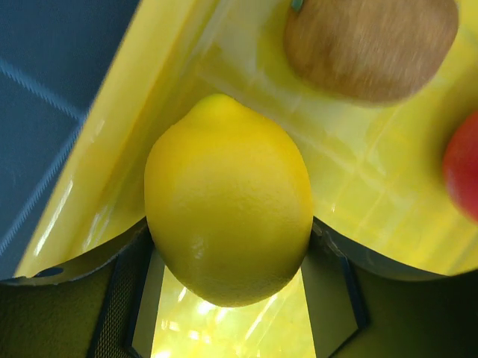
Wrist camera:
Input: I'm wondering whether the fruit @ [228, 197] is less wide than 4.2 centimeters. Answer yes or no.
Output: No
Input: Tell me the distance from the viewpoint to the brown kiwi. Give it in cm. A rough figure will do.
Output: 10
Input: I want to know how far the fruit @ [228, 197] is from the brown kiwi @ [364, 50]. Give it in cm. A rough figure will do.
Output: 7
